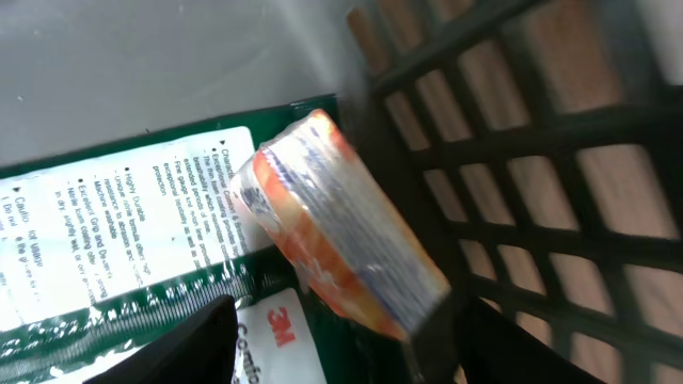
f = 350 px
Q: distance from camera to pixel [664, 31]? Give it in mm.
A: 64
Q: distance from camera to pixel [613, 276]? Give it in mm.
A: 99
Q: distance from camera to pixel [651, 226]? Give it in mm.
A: 83
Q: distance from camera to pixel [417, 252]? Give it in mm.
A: 107
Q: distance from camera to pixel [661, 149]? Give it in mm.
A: 74
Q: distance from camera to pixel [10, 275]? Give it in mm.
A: 113
